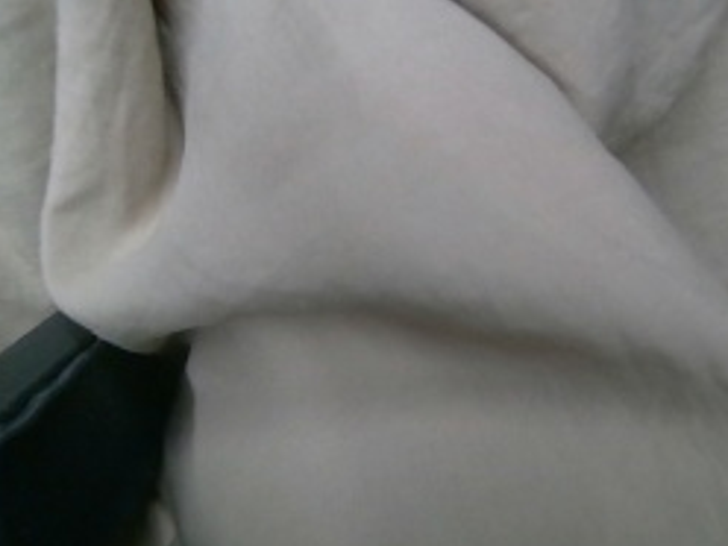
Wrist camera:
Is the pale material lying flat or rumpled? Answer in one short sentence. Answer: It is rumpled, with loose folds.
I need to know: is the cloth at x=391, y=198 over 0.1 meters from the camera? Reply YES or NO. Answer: NO
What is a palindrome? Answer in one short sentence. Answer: A palindrome is a word or phrase that reads the same forwards and backwards.
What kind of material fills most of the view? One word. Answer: Fabric
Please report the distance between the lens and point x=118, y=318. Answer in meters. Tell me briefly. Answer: The scene depth at point x=118, y=318 is 0.073 meters.
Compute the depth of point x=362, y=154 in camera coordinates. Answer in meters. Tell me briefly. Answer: Along the camera's viewing axis, point x=362, y=154 is 0.068 meters out.
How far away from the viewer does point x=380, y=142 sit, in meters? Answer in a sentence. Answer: From where the picture was taken, point x=380, y=142 is about 0.068 meters away.
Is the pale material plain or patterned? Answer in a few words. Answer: Plain, with no pattern
